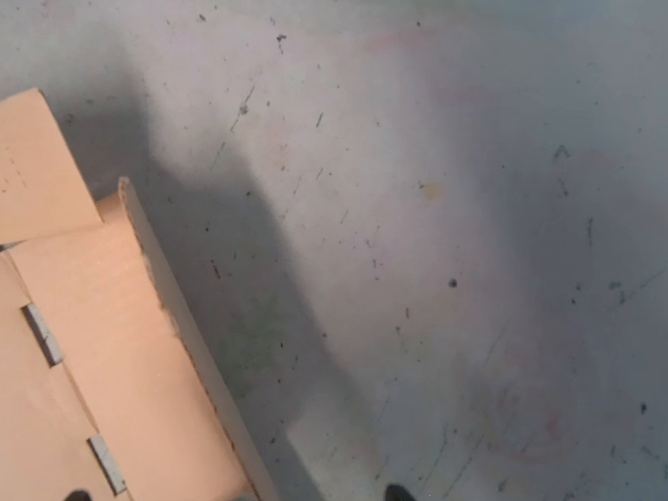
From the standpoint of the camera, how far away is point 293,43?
16.5cm

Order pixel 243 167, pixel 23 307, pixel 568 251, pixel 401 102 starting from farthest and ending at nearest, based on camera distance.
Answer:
pixel 568 251 > pixel 401 102 > pixel 243 167 > pixel 23 307

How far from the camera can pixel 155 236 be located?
0.145 meters

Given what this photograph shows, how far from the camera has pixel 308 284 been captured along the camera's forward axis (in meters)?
0.168

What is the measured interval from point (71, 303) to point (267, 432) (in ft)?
0.262

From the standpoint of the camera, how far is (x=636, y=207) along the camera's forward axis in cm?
22.1

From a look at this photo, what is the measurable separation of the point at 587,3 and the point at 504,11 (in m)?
0.037

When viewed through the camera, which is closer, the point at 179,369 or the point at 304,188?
the point at 179,369

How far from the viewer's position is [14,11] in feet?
0.423

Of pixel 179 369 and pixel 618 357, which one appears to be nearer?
pixel 179 369

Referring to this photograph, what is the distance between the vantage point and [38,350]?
0.129m

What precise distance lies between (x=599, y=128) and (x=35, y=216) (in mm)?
214

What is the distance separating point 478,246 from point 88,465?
6.23 inches

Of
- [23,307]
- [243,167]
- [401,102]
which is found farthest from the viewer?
[401,102]

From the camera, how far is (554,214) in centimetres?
20.6

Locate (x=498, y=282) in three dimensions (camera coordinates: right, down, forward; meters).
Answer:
(0.059, 0.012, 0.197)

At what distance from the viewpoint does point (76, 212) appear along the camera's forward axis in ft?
0.398

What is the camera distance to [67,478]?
0.134m

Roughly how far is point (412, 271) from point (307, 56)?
83mm

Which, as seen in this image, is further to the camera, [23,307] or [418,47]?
[418,47]

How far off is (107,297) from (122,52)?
0.077 metres

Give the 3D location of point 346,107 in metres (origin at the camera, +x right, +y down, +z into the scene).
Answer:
(0.003, -0.048, 0.173)

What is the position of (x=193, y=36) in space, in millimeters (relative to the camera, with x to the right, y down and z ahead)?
(-49, -69, 151)
